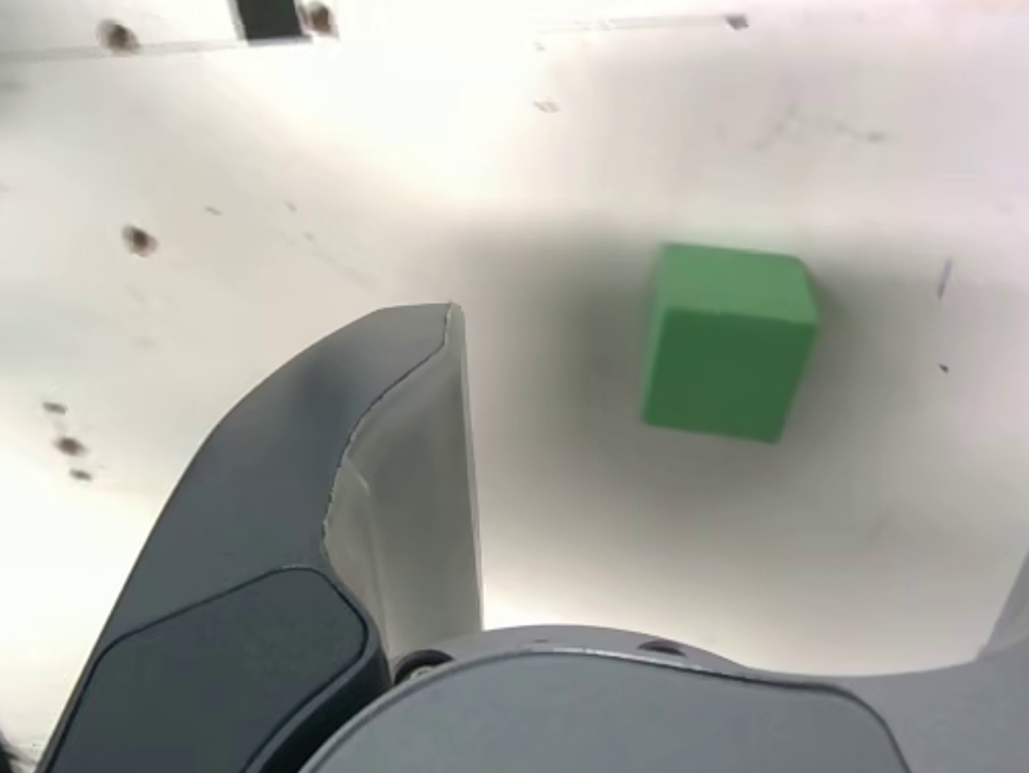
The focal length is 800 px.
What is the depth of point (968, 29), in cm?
19.2
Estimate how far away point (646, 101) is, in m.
0.22
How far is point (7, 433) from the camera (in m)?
0.35
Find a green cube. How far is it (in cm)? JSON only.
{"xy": [726, 337], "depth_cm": 20.8}
